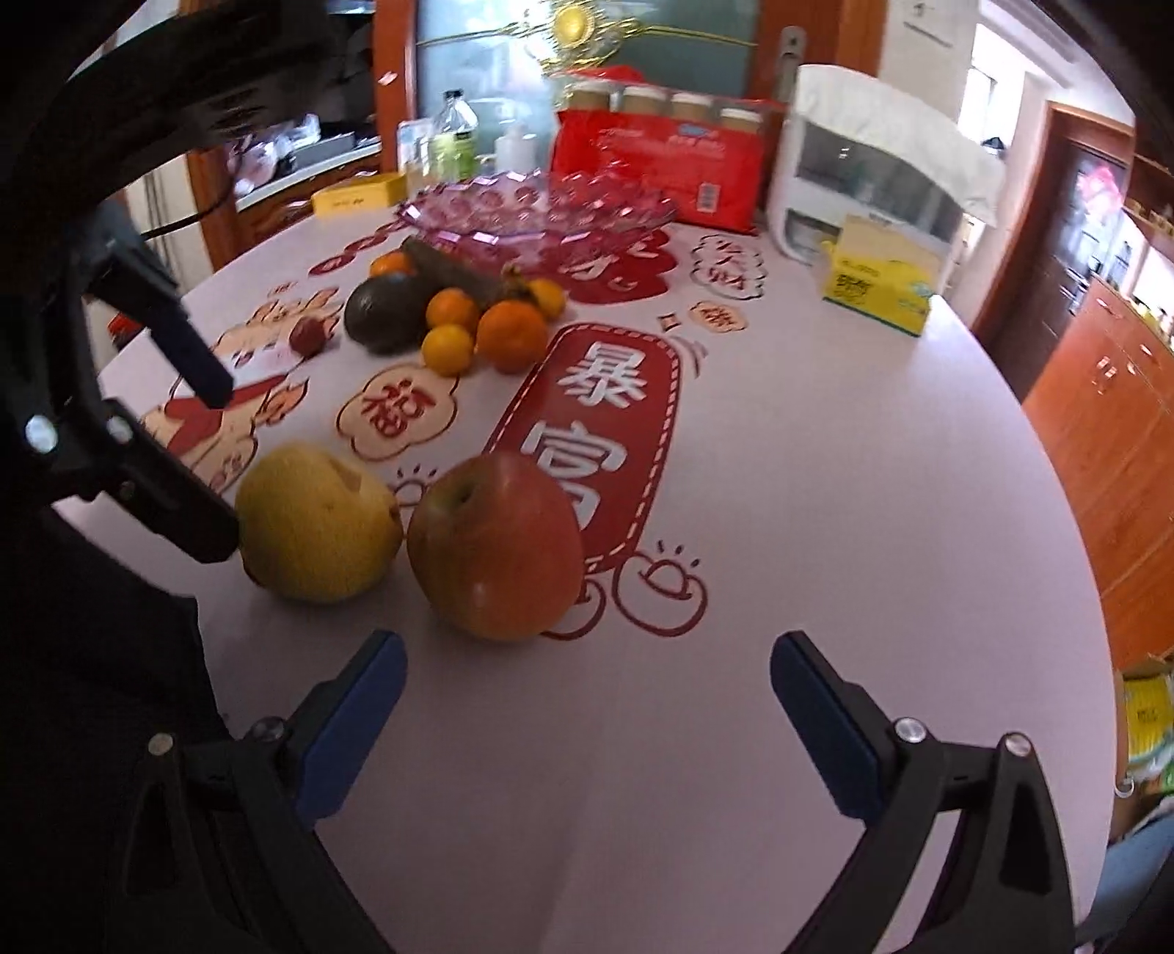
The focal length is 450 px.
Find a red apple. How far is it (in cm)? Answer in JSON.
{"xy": [495, 541], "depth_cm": 13.8}
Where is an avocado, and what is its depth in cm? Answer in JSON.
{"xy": [385, 319], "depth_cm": 26.2}
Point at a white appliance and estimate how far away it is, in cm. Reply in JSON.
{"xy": [829, 173], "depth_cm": 37.1}
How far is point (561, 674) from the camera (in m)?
0.166
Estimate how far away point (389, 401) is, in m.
0.257
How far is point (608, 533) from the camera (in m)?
0.209
